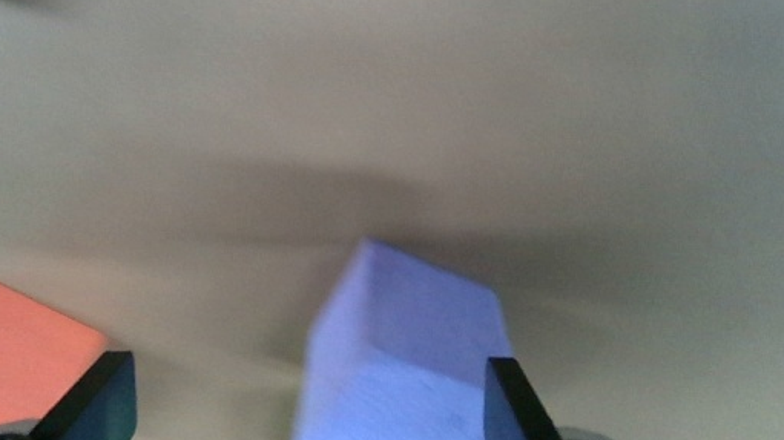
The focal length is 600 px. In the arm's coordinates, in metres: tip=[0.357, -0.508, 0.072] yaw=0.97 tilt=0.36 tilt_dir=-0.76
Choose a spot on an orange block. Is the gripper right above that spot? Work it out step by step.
Orange block: pixel (0, 354)
Where the gripper would land: (333, 231)
Offset right in the image ≈ -0.135 m
Offset up in the image ≈ -0.044 m
Image right, in the arm's axes = (cos(yaw), sin(yaw)) = (cos(0.97), sin(0.97)) = (0.565, 0.825)
Image up, in the arm's axes = (-sin(yaw), cos(yaw)) = (-0.825, 0.565)
Move = offset right · image right + offset up · image up = -0.135 · (0.565, 0.825) + (-0.044) · (-0.825, 0.565) = (-0.040, -0.136) m
Goal = tip + move = (0.357, -0.508) + (-0.040, -0.136) = (0.317, -0.644) m
Distance to move = √((-0.040)² + (-0.136)²) = 0.142 m
Lined up (within 0.02 m)? 0.142 ≥ 0.02, so no
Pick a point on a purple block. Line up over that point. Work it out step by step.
Purple block: pixel (407, 331)
Where the gripper would land: (333, 231)
Offset right in the image ≈ 0.028 m
Offset up in the image ≈ -0.007 m
Image right, in the arm's axes = (cos(yaw), sin(yaw)) = (cos(0.97), sin(0.97)) = (0.565, 0.825)
Image up, in the arm's axes = (-sin(yaw), cos(yaw)) = (-0.825, 0.565)
Move = offset right · image right + offset up · image up = 0.028 · (0.565, 0.825) + (-0.007) · (-0.825, 0.565) = (0.022, 0.019) m
Goal = tip + move = (0.357, -0.508) + (0.022, 0.019) = (0.379, -0.489) m
Distance to move = √(0.022² + 0.019²) = 0.029 m
Lined up before moving (within 0.02 m)? 0.029 ≥ 0.02, so no
